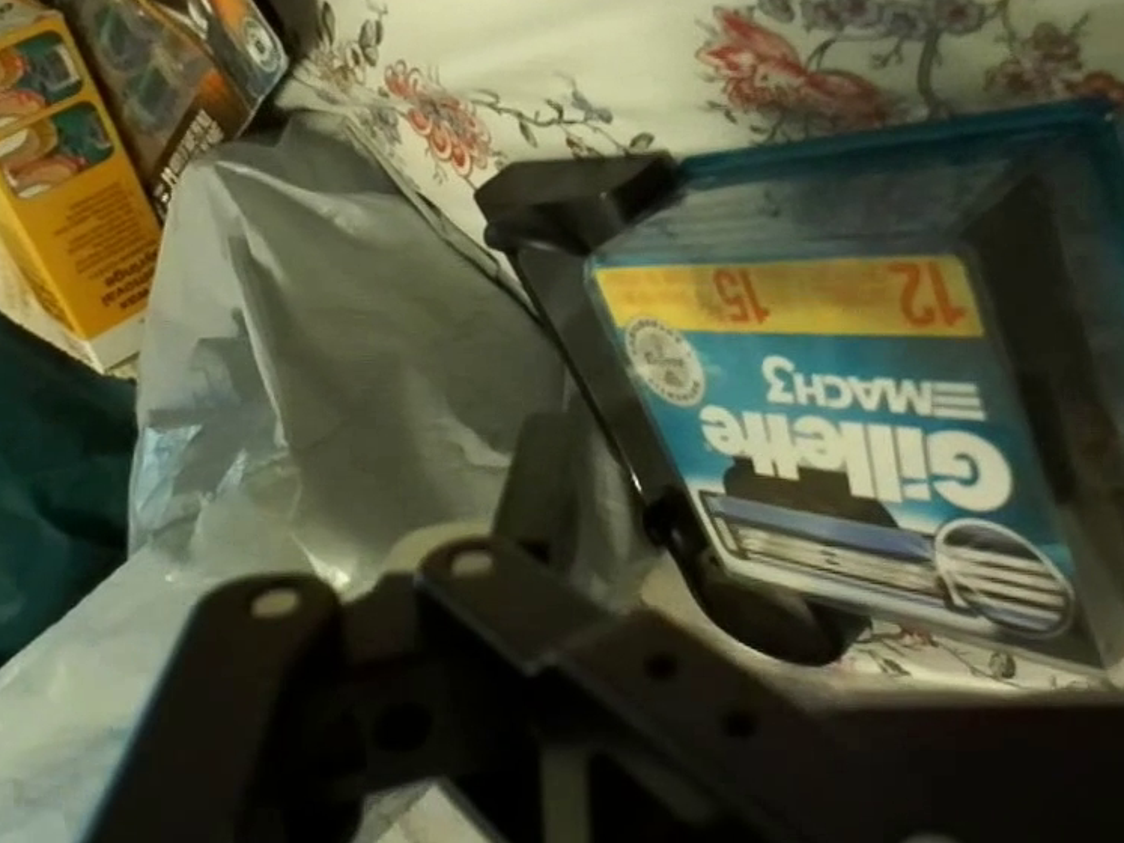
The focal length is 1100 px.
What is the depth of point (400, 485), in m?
0.280
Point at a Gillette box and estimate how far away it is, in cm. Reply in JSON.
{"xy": [890, 306], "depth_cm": 16.1}
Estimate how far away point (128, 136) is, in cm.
38.3
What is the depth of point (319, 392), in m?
0.283
